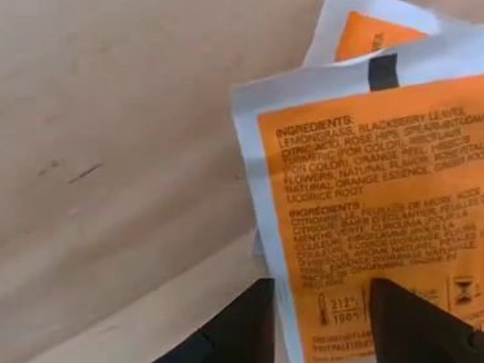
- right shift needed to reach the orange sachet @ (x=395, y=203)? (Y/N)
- Y.
